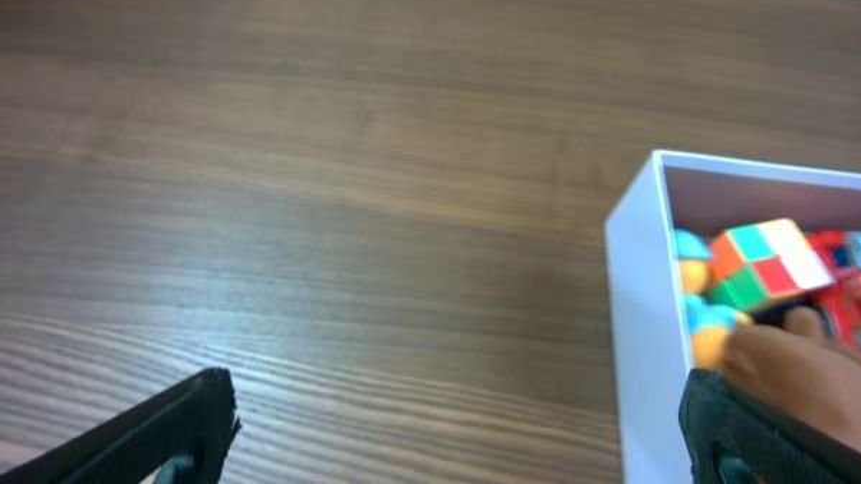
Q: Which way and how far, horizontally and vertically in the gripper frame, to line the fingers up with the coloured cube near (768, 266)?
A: 20 centimetres to the right / 8 centimetres down.
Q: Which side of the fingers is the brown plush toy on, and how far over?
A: 17 centimetres to the right.
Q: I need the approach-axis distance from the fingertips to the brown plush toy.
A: 10 centimetres.
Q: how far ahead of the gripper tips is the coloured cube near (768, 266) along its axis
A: 18 centimetres.
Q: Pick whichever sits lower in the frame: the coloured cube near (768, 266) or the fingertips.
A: The fingertips.
